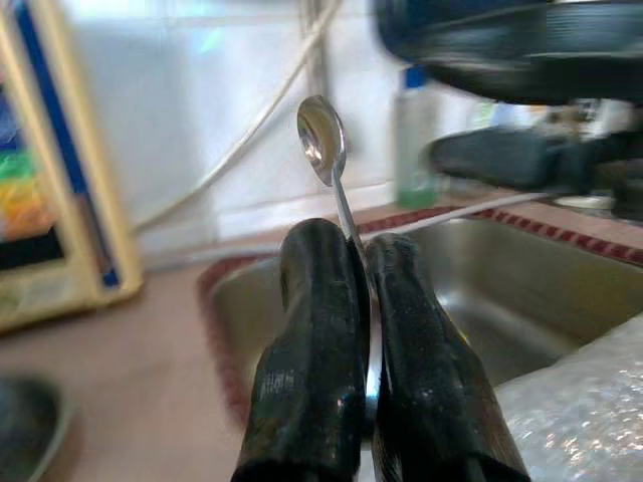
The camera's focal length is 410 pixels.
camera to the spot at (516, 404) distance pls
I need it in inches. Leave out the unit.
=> 7.7
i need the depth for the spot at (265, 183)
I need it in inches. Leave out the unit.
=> 22.2
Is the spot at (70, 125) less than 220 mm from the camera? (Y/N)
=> N
